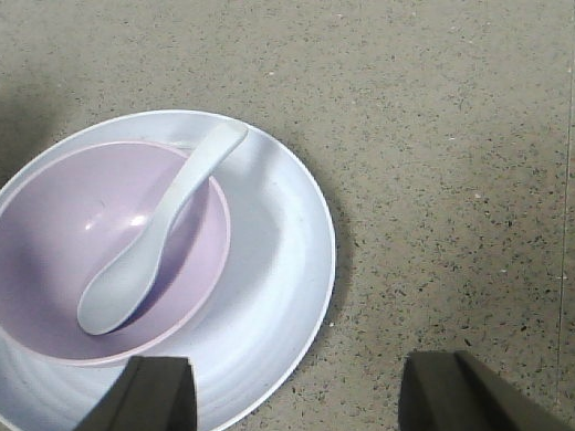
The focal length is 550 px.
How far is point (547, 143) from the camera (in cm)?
38.3
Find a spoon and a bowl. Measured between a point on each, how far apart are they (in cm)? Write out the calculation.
Spoon: pixel (123, 282), depth ≈ 32.5 cm
Bowl: pixel (76, 212), depth ≈ 34.2 cm
Offset across the image ≈ 5.4 cm
Depth offset = 34.2 − 32.5 = 1.7 cm
Total distance = √(offset across the image² + depth offset²) = √(5.4² + 1.7²) = 5.7 cm
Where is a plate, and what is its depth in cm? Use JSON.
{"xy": [255, 332], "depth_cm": 32.1}
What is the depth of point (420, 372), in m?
0.109
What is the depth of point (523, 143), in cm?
38.4
